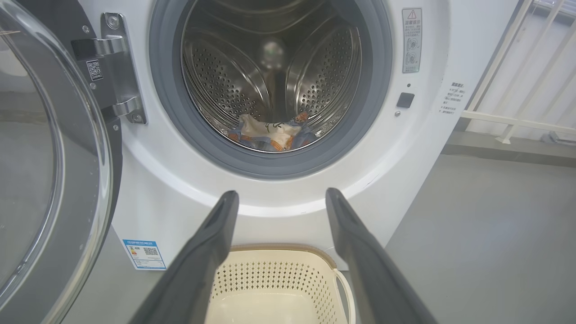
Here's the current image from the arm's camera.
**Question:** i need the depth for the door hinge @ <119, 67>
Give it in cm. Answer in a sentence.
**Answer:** The door hinge @ <119, 67> appears at a camera distance of 24.9 cm.

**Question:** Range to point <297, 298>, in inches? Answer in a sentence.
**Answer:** The camera sees point <297, 298> at a depth of 19.1 in.

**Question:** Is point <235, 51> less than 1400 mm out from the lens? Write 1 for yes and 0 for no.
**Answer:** 1

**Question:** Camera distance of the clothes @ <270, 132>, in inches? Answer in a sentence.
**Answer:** In this image, the depth of the clothes @ <270, 132> is roughly 19.9 in.

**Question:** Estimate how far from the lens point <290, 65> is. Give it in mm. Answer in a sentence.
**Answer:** The camera is separated from point <290, 65> by 608 mm.

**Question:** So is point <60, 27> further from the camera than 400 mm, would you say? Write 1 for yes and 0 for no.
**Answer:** 0

